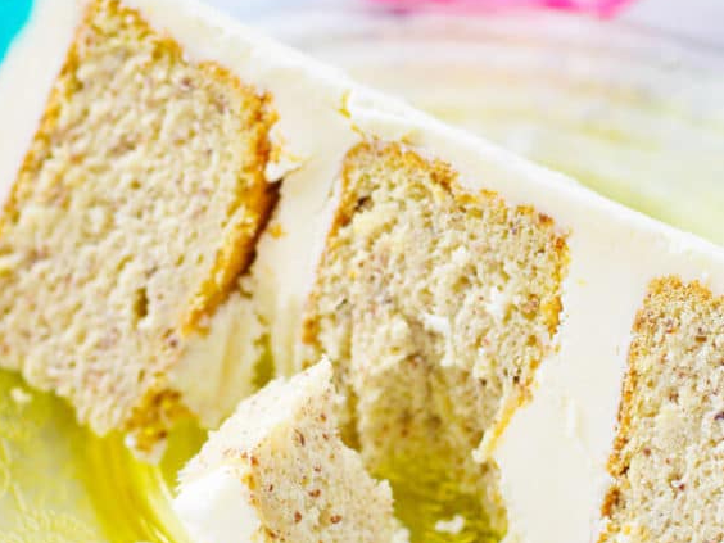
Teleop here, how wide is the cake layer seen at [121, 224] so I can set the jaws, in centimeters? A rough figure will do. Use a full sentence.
The width of the cake layer seen at [121, 224] is 4 centimeters.

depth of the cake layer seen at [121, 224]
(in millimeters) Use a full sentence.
The cake layer seen at [121, 224] is at a depth of 383 millimeters.

